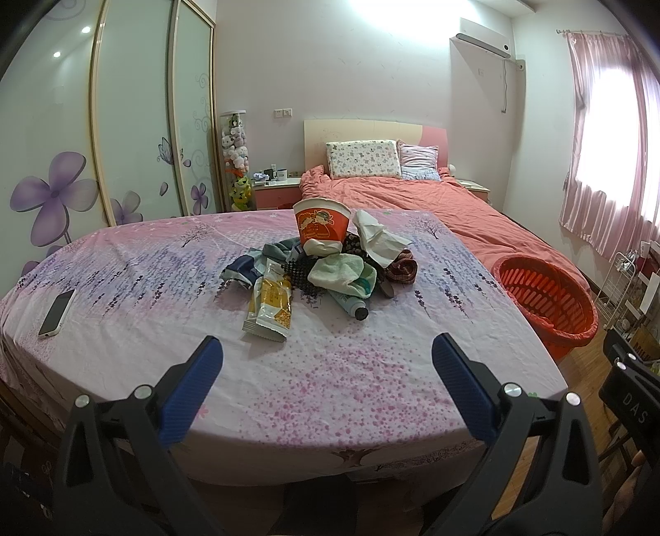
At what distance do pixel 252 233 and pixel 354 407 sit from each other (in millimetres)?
434

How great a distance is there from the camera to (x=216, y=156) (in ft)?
7.04

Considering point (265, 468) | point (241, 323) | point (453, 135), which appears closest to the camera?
point (265, 468)

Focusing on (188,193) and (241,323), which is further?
(188,193)

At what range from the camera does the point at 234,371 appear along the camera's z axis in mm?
243

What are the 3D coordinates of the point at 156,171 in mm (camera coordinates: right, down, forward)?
(-1059, -599, 1212)

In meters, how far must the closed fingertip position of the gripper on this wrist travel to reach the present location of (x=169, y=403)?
0.09

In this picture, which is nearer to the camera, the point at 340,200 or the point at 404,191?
the point at 340,200

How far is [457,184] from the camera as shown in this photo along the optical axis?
205.1cm

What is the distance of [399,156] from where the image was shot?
2.19 m

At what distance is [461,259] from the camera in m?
0.45

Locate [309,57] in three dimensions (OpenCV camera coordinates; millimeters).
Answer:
(-181, -2002, 1781)

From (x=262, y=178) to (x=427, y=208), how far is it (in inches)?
54.96

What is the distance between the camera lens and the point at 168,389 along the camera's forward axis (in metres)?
0.07

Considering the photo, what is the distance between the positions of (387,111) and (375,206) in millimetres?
1387

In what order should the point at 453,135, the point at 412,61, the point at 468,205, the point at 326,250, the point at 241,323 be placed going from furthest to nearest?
the point at 453,135 → the point at 412,61 → the point at 468,205 → the point at 326,250 → the point at 241,323

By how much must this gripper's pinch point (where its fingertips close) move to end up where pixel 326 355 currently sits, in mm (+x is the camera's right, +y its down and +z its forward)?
(-2, 61, 137)

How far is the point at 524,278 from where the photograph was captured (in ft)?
1.59

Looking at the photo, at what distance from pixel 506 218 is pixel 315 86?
2.02 metres

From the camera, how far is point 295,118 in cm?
210.3

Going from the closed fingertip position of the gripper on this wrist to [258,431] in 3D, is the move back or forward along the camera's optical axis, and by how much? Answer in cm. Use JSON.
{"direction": "forward", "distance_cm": 5.6}

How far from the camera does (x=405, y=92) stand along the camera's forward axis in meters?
2.01

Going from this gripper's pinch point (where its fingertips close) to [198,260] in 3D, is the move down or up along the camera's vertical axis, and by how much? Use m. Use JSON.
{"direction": "up", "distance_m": 0.050}

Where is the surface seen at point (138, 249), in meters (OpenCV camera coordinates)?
(-0.467, -0.047, 0.493)

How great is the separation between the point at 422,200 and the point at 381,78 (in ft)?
4.67

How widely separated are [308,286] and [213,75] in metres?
2.55
